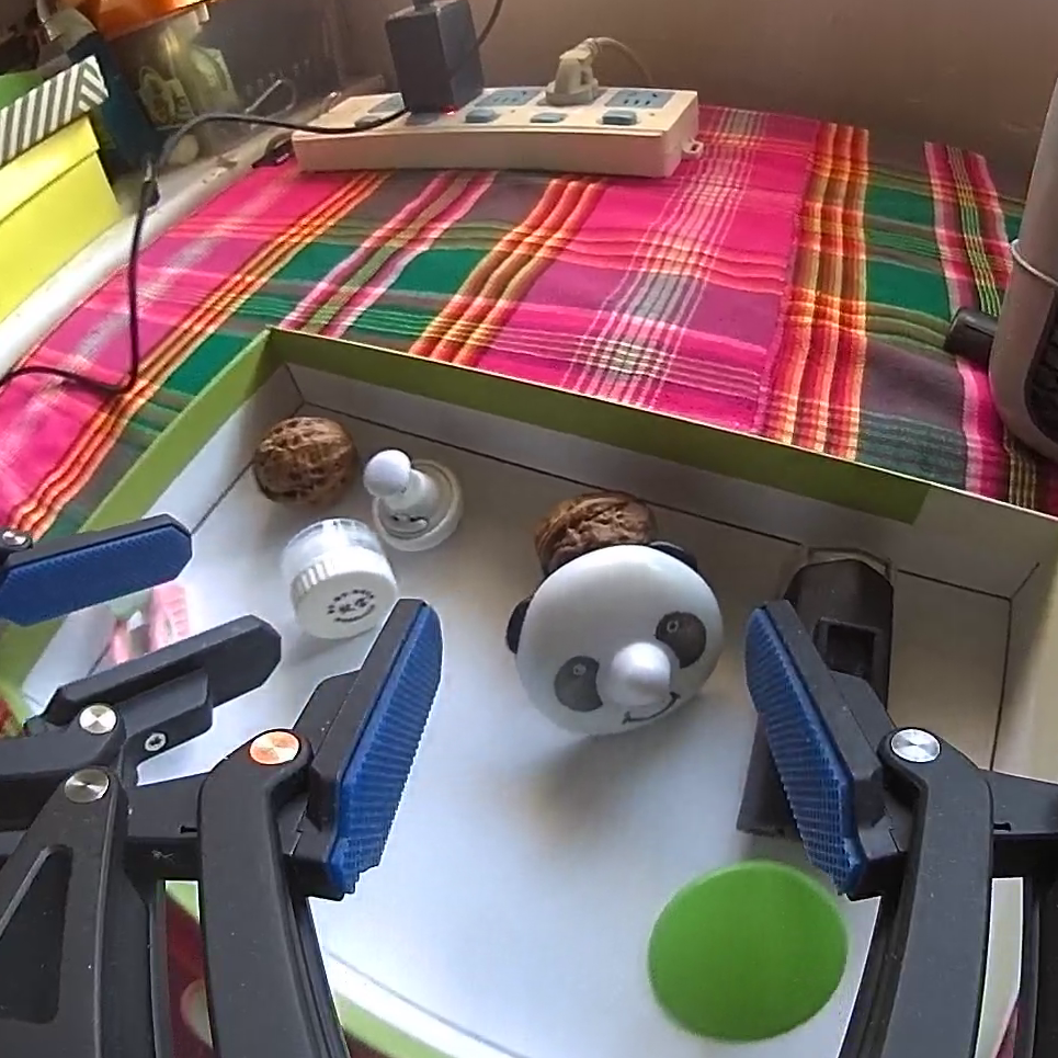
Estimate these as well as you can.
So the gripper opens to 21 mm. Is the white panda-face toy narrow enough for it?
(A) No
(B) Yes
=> A
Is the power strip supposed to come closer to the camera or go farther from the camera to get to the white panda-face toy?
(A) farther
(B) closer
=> B
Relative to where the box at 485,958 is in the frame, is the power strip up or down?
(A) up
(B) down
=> A
